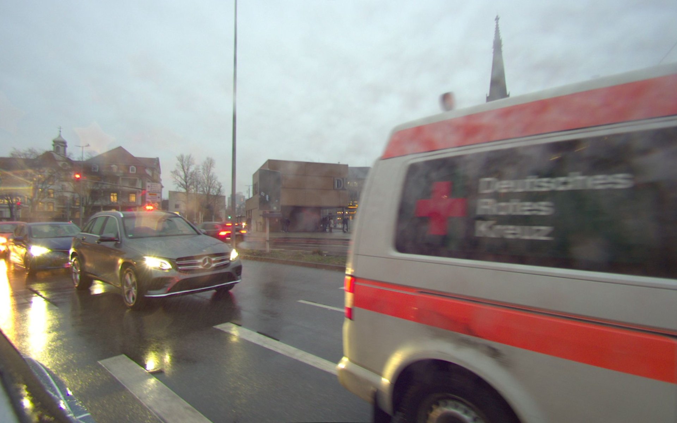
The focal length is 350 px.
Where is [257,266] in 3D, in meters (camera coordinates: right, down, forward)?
(-2.30, 1.66, 10.74)

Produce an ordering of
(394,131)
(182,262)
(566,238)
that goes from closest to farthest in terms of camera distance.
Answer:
(566,238) < (394,131) < (182,262)

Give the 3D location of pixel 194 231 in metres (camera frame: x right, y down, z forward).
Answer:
(-2.95, 0.44, 7.46)

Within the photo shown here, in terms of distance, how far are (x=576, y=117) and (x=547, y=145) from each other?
16cm

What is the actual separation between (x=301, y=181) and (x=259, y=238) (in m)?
8.36

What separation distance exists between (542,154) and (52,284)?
33.8 ft

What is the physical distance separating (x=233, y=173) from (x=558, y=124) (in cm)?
1478

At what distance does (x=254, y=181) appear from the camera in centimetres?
4710

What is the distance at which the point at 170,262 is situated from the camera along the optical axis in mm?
5540

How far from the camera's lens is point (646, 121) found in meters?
1.39

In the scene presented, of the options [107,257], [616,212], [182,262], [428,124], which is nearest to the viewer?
[616,212]

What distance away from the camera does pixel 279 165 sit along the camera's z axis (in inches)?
1462

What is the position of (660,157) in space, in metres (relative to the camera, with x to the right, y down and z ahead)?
(1.24, -0.20, 1.34)

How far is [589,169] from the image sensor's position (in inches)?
50.5

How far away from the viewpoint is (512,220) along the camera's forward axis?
1.49 m

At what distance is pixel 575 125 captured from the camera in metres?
1.53

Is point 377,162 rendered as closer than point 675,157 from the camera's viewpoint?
No

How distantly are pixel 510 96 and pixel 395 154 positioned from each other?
72 cm

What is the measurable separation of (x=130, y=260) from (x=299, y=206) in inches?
1266

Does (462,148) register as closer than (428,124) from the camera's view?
Yes

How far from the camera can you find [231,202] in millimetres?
15225

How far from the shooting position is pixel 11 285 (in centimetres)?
815

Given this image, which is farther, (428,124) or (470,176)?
(428,124)
